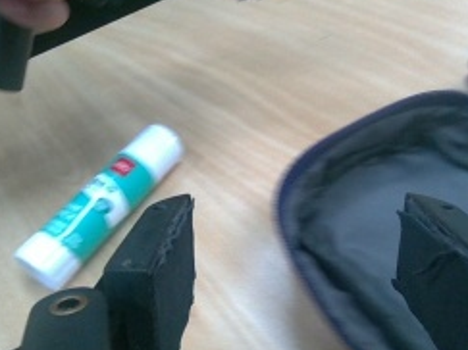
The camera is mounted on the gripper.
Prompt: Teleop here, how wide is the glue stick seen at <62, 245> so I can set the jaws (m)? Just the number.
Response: 0.024

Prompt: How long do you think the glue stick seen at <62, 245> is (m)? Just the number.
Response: 0.100

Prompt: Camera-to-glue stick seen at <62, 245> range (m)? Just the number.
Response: 0.185

